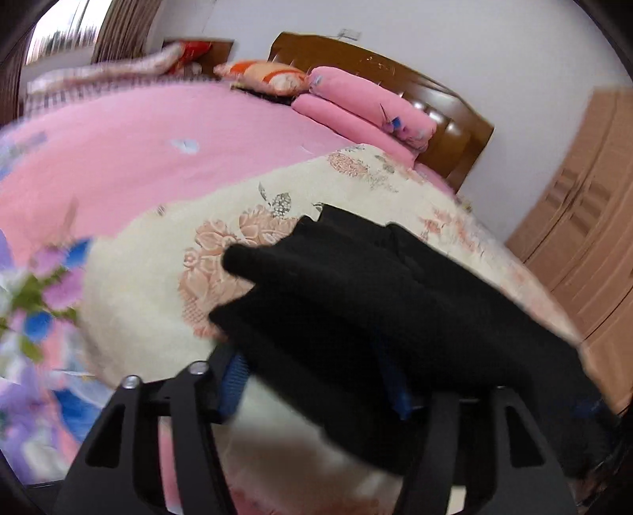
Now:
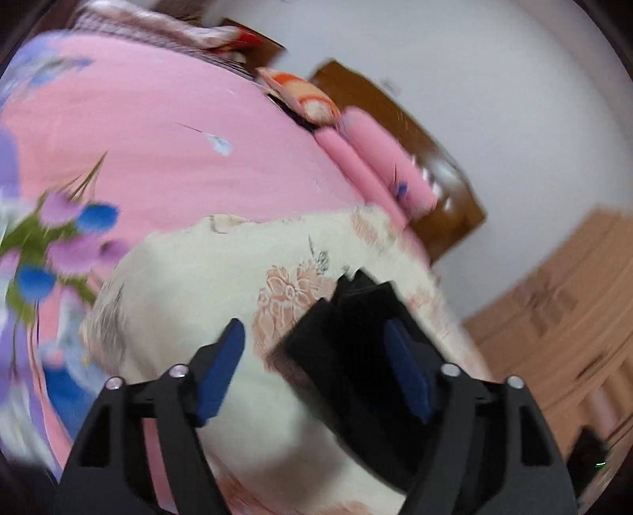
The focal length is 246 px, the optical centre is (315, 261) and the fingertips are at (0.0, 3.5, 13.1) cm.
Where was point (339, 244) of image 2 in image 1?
[307, 183]
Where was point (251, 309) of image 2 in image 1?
[176, 272]
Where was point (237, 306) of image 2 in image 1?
[159, 273]
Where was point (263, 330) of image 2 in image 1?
[194, 291]
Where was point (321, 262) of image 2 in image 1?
[278, 205]
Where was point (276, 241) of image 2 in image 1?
[214, 199]
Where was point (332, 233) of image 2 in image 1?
[298, 175]
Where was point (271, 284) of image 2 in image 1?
[201, 240]
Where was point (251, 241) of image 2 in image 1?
[184, 208]
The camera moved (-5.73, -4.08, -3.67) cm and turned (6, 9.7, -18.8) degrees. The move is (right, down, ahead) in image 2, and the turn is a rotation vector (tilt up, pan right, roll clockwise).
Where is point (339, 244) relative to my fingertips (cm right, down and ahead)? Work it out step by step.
Same point in image 1: (307, 183)
Lens distortion: small
Corrected for the turn = (307, 183) rotated by (-6, -9.7, 18.8) degrees = (287, 204)
Disparity in x = 287 - 339 = -52 px
Pixels from centre = 287 - 315 = -28 px
Depth = (focal length * move right - pixels from centre * move ahead) / disparity = (246 * (-5.73) - (-28) * (-3.67)) / (-52) = (-1409.58 - 102.76) / (-52) = -1512.34 / (-52) = 29.1 cm
Right of the camera = (x - centre x) * depth / focal length = (339 - 315) * 29.1 / 246 = 2.8 cm
Down from the camera = (y - centre y) * depth / focal length = (244 - 261) * 29.1 / 246 = -2.0 cm
From the fingertips = (right, down, depth) - fingertips = (2.8, -2.0, 29.1) - (0.0, 3.5, 13.1) = (2.8, -5.5, 16.0) cm
Would the fingertips close on that exact spot? no
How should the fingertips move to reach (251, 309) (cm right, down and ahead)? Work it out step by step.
Same point in image 1: (176, 272)
Lens distortion: too large to triangulate
Depth ≈ 14.3 cm
Right of the camera = (x - centre x) * depth / focal length = (251 - 315) * 14.3 / 246 = -3.7 cm
Down from the camera = (y - centre y) * depth / focal length = (309 - 261) * 14.3 / 246 = 2.8 cm
From the fingertips = (right, down, depth) - fingertips = (-3.7, 2.8, 14.3) - (0.0, 3.5, 13.1) = (-3.7, -0.7, 1.2) cm
Would the fingertips close on that exact spot? maybe
